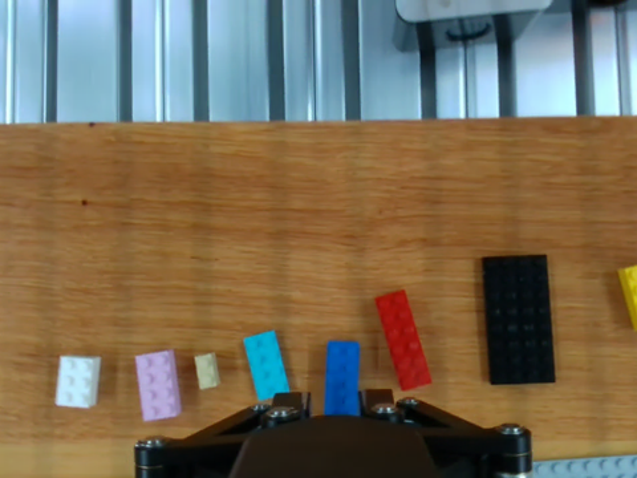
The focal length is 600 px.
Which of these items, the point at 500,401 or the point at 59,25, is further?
the point at 59,25

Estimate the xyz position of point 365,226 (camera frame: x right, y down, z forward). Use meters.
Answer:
(0.024, -0.007, 0.309)

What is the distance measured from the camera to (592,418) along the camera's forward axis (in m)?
0.30

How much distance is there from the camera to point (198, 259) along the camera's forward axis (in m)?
0.31

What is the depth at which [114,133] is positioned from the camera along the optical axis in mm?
318

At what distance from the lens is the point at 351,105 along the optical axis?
0.32 m

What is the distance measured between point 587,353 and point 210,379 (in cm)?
19.0

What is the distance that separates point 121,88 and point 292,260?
12.9 cm

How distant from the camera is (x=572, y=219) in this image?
0.998 feet

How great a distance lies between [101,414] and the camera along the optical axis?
30.8 cm

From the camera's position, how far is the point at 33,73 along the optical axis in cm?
32.5

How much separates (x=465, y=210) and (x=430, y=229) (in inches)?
0.80

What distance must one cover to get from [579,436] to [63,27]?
341 millimetres

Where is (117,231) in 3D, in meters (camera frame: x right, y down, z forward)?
(-0.104, -0.004, 0.315)

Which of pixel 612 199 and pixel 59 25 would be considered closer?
pixel 612 199

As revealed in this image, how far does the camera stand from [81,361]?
300 millimetres

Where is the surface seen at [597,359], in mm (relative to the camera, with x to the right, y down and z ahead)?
(141, 61, 299)

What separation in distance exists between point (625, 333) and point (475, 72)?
0.15m

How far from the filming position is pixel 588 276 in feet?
0.99

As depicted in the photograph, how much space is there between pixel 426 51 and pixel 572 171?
9.8 centimetres
